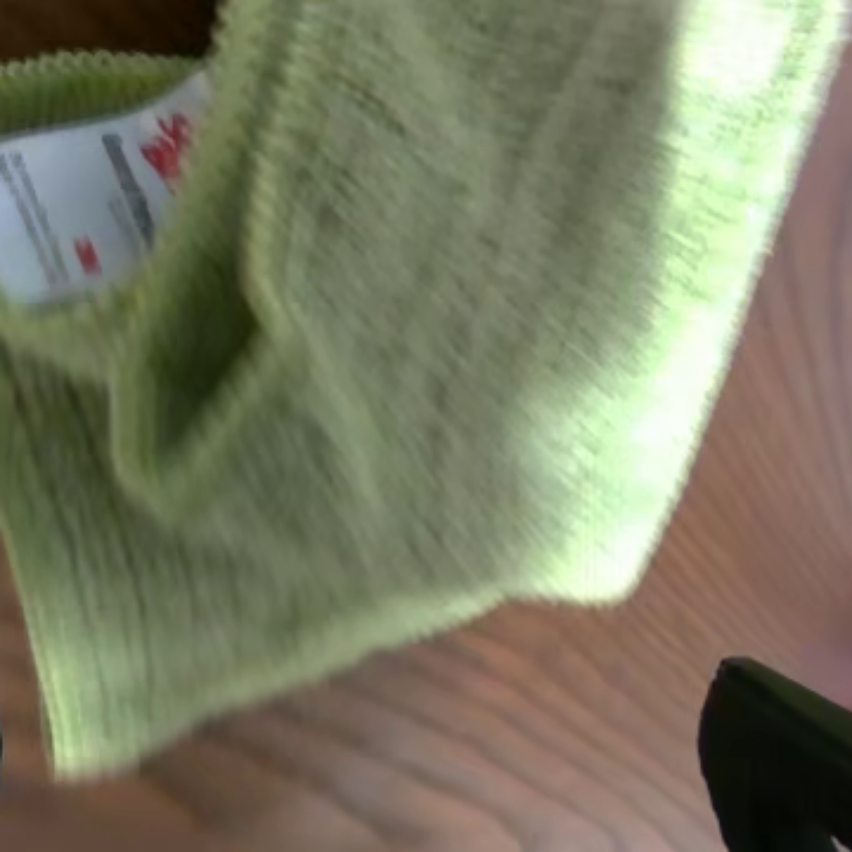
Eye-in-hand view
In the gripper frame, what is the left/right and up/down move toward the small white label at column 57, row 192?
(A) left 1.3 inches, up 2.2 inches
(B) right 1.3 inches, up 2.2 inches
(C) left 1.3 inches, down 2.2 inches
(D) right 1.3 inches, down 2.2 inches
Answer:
(A) left 1.3 inches, up 2.2 inches
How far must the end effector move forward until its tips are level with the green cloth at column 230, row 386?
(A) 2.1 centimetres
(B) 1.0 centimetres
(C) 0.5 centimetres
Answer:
(A) 2.1 centimetres
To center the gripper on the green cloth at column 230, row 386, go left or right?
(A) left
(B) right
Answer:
(A) left
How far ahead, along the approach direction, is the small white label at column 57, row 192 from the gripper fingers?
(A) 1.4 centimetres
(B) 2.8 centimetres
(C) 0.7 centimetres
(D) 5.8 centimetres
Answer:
(B) 2.8 centimetres
